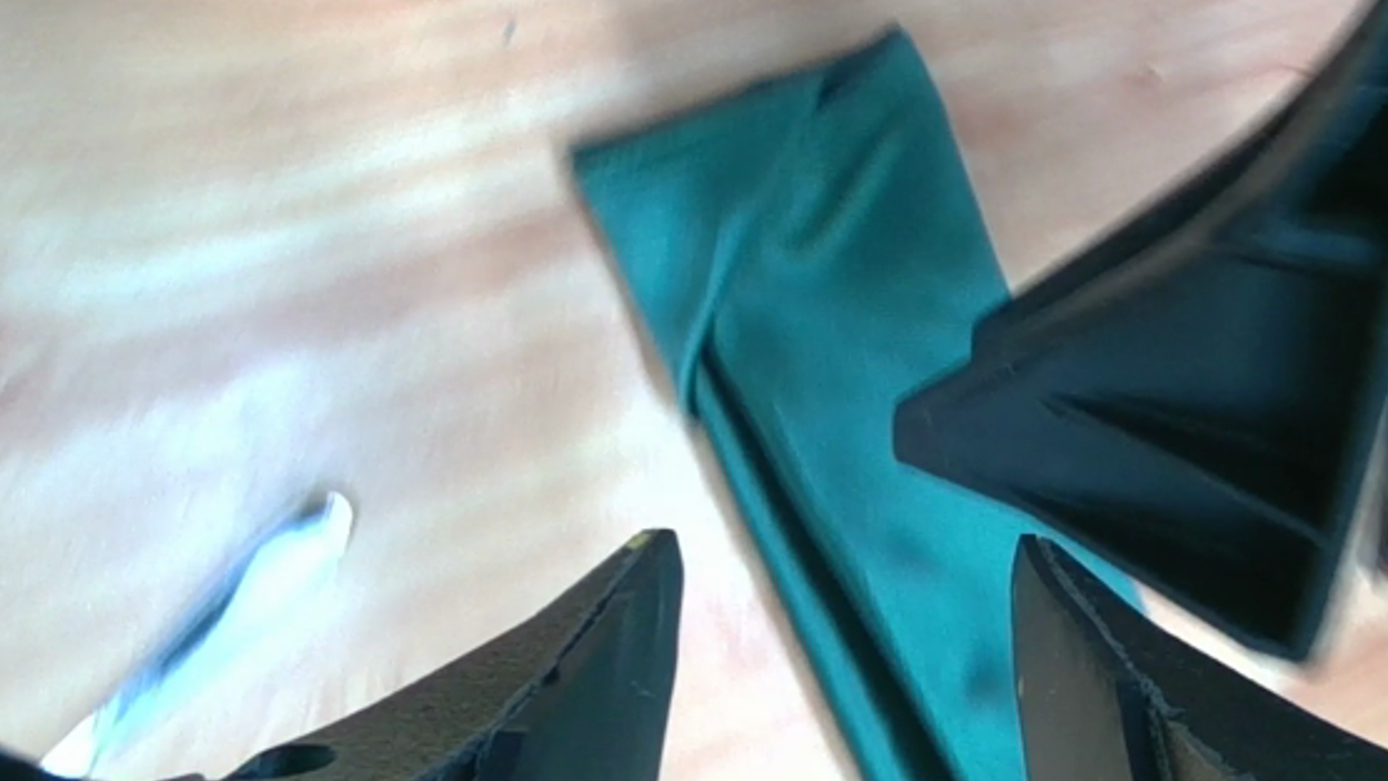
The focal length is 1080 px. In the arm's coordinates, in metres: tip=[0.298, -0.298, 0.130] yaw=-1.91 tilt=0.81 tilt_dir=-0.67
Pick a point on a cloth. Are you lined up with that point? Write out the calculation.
Cloth: at (787, 215)
Spot straight below the gripper: (684, 440)
Offset right in the image ≈ 0.024 m
Offset up in the image ≈ 0.055 m
Image right, in the arm's axes = (cos(yaw), sin(yaw)) = (cos(-1.91), sin(-1.91)) = (-0.333, -0.943)
Image up, in the arm's axes = (-sin(yaw), cos(yaw)) = (0.943, -0.333)
Move = offset right × image right + offset up × image up = 0.024 × (-0.333, -0.943) + 0.055 × (0.943, -0.333) = (0.044, -0.041) m
New position = tip + move = (0.298, -0.298) + (0.044, -0.041) = (0.342, -0.339) m
Distance to move = √(0.044² + (-0.041)²) = 0.060 m
Lined up (within 0.02 m)? 0.060 ≥ 0.02, so no
